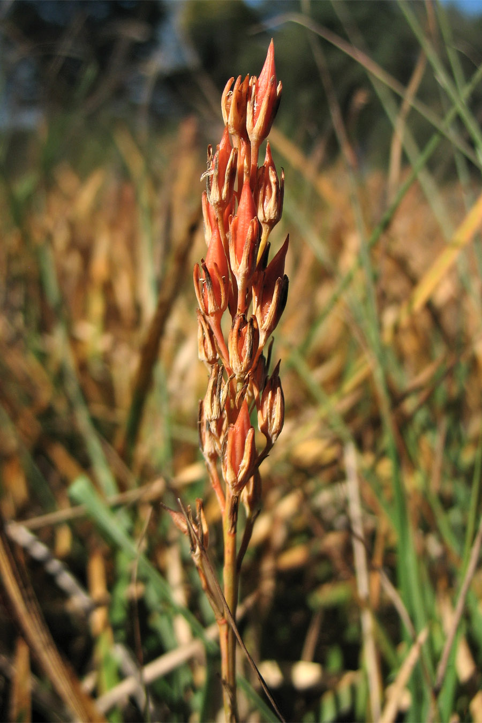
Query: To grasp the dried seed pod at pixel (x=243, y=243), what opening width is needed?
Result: 0.004 meters
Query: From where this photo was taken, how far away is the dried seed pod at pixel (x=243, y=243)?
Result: 0.087 meters
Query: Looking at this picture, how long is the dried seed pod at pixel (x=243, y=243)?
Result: 0.016 meters
